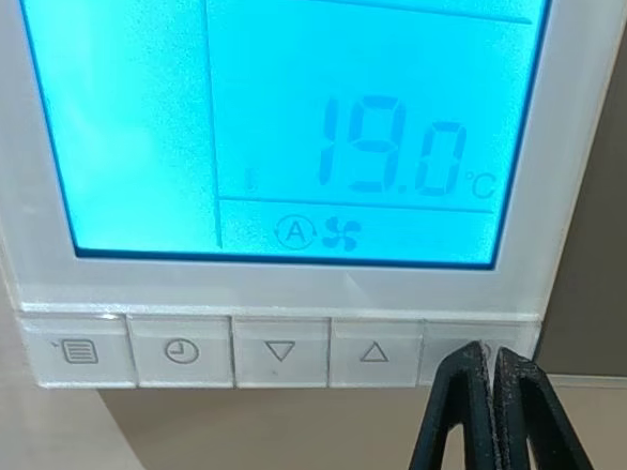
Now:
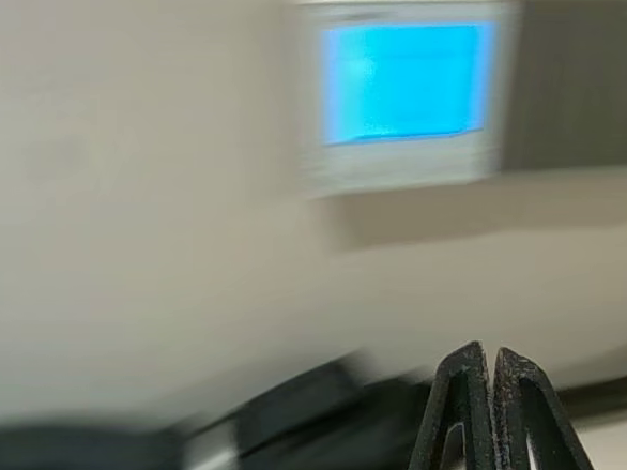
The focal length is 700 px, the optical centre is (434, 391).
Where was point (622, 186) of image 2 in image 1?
out of view
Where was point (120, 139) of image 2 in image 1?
out of view
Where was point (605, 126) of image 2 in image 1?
out of view
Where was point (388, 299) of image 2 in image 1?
out of view
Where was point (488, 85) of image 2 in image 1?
[589, 135]
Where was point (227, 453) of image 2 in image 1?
out of view
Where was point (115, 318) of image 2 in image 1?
out of view
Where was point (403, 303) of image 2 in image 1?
out of view
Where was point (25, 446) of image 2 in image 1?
out of view
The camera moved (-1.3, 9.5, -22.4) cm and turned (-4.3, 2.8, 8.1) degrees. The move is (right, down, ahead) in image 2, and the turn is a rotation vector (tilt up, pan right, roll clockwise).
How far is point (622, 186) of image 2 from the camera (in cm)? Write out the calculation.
Same point in image 1: out of view, so can't triangulate
Depth ~ 40.4 cm
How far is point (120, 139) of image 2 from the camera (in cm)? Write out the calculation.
Same point in image 1: out of view, so can't triangulate
Depth ~ 30.7 cm
